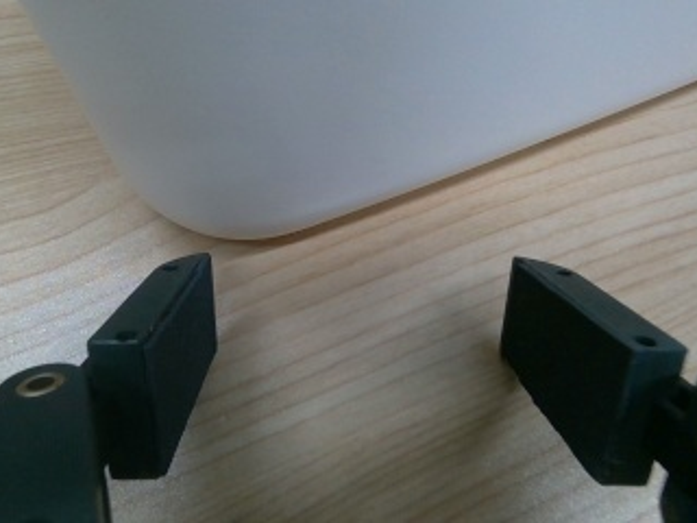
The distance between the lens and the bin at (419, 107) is 9.3 centimeters.
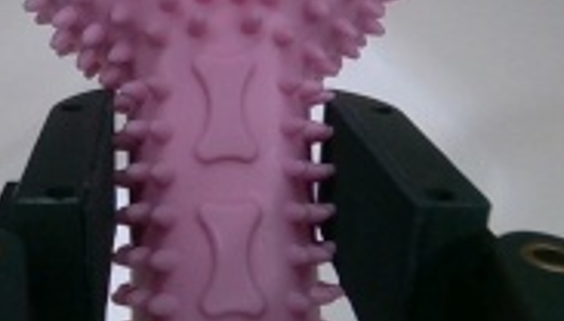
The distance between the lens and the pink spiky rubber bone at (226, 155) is 8.4 centimeters.
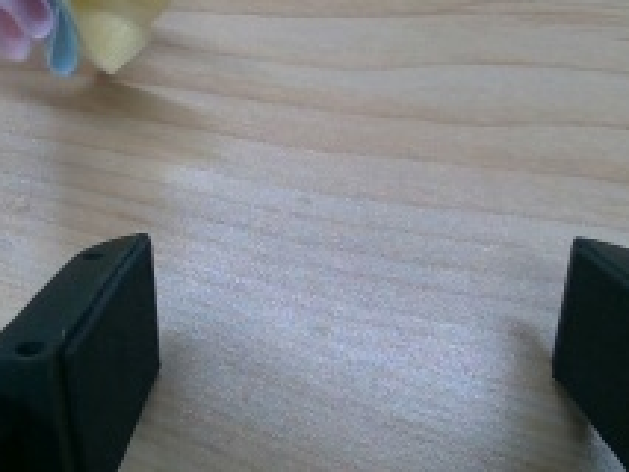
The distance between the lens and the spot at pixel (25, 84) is 13.4 centimeters.
